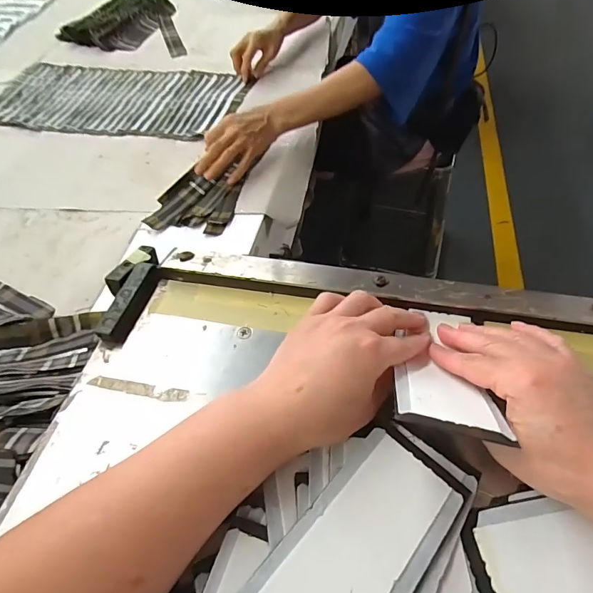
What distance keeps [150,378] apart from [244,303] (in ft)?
0.329

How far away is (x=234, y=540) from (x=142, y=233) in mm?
509

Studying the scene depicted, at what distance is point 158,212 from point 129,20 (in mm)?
826

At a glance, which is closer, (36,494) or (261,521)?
(261,521)

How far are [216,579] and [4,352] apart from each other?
0.432 meters

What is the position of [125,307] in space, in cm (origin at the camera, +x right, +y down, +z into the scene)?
(-14.8, 1.1, 36.0)

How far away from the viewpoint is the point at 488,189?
69.94 inches

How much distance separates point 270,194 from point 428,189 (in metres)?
0.729

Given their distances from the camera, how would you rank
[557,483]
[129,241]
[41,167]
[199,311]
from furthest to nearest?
[41,167]
[129,241]
[199,311]
[557,483]

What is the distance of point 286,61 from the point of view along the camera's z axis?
95.5 centimetres

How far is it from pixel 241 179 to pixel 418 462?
55.3 cm

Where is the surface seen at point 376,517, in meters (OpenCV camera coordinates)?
(0.047, 0.131, 0.227)

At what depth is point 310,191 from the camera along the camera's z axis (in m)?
1.381

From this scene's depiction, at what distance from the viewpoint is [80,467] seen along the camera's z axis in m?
0.282

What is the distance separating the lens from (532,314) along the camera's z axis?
32.1cm

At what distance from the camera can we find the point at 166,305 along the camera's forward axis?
14.66 inches

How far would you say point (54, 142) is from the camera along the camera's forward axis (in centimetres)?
82.3

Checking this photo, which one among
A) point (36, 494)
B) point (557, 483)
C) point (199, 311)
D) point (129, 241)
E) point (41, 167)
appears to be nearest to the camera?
point (557, 483)

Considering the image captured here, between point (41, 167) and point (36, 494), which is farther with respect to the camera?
point (41, 167)

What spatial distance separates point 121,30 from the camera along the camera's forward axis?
1129 millimetres

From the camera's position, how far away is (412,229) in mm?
1534

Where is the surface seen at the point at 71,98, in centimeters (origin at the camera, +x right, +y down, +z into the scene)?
(-49.4, -43.6, 95.5)

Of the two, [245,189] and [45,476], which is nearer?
[45,476]
